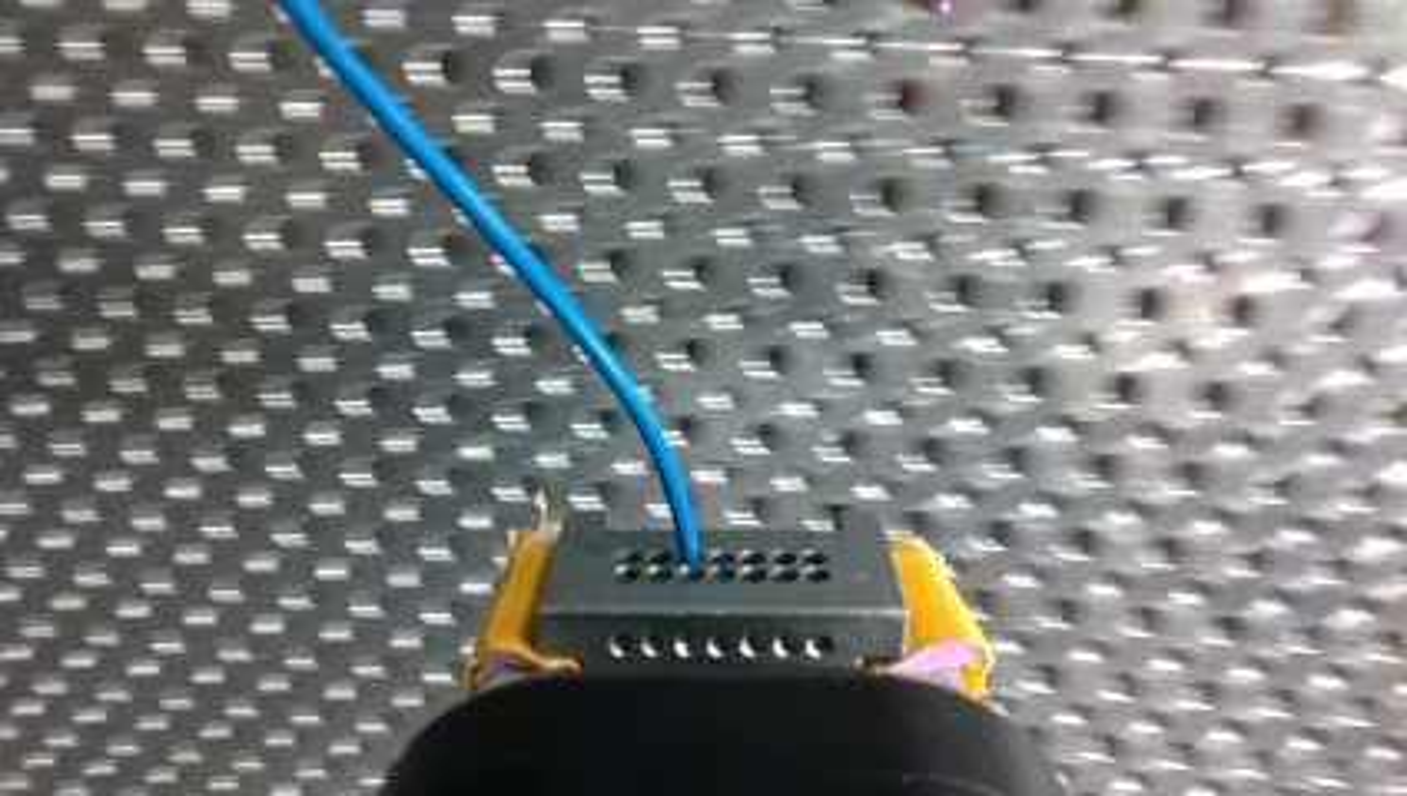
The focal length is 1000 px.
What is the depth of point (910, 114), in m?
0.213
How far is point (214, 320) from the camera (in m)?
0.250
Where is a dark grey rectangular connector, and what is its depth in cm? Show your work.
Pixel: (788, 605)
Edge pixels: (545, 593), (900, 593)
Apparent size = 900 - 545 = 355 px
True size ≈ 4.0 cm
Depth = focal length * true size / apparent size = 1000 * 4.0 / 355 = 11.3 cm
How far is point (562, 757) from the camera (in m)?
0.078
